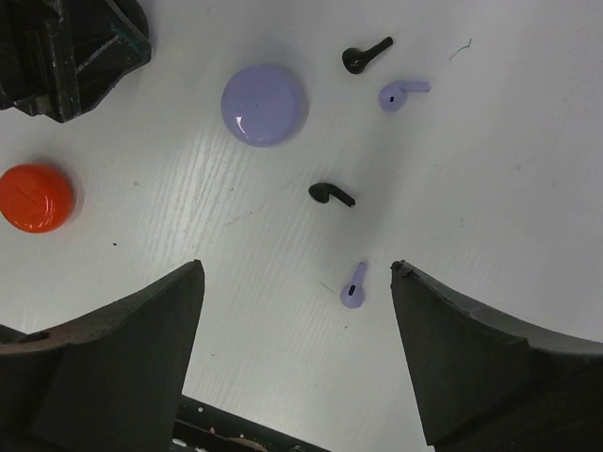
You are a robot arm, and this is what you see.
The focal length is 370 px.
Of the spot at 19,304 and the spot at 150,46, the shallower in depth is the spot at 150,46.
